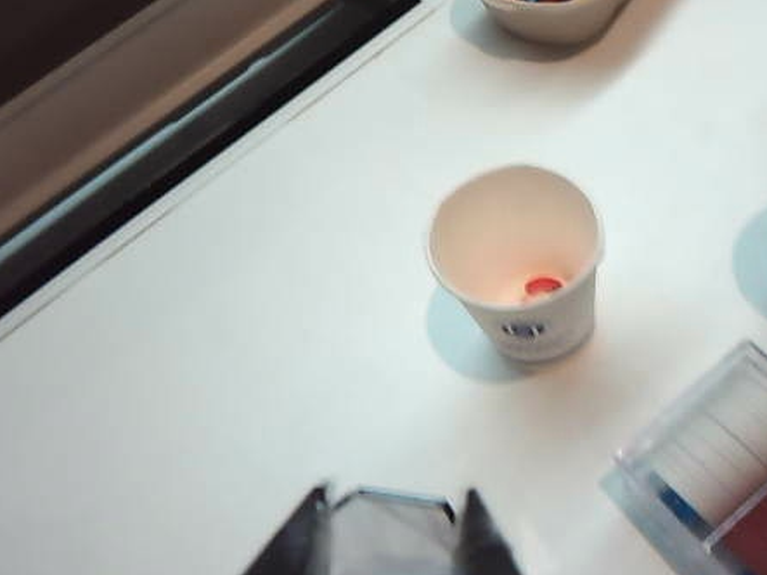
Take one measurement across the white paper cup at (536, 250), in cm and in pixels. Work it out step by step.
True size ≈ 6.8 cm
Opposite edges: (467, 311), (590, 205)
Size in the image = √((590 - 467)² + (311 - 205)²) = 162 px
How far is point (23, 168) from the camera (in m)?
0.523
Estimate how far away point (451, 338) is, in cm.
39.7
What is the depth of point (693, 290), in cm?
38.3
